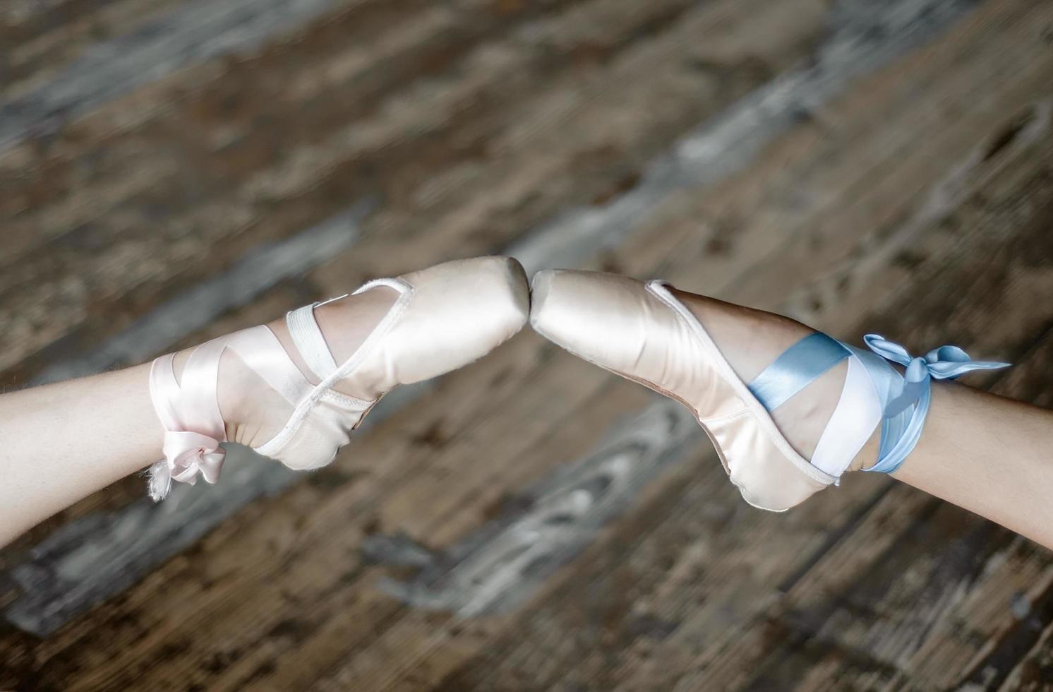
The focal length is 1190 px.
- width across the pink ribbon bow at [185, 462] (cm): 5
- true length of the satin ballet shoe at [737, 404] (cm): 25
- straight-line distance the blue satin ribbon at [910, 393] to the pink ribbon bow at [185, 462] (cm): 43
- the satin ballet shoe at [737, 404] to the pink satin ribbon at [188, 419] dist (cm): 33
